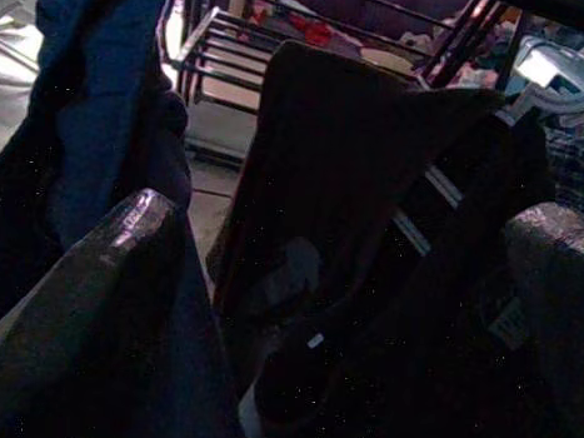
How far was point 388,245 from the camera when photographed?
33.2 centimetres

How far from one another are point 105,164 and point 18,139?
4.3cm

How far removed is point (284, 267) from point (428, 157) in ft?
0.60

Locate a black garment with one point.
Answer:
(355, 184)

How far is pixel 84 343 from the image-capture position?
0.07 meters

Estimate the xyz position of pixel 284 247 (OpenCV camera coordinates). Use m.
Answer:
(-0.006, 0.024, 0.441)

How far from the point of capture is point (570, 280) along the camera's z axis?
0.08 meters

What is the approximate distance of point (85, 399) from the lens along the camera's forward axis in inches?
2.64

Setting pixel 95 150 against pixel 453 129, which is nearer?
pixel 95 150

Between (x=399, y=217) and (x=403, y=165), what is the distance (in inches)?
1.32

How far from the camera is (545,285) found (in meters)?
0.09

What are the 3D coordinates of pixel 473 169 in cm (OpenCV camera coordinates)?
(10.9, -3.0, 29.8)

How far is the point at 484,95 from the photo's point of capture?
0.29 meters

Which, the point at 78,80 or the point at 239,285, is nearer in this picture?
the point at 78,80

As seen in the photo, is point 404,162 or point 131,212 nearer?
point 131,212

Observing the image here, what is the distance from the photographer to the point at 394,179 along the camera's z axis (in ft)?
1.07

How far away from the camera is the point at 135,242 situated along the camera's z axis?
0.254 ft

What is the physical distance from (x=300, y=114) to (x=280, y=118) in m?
0.02
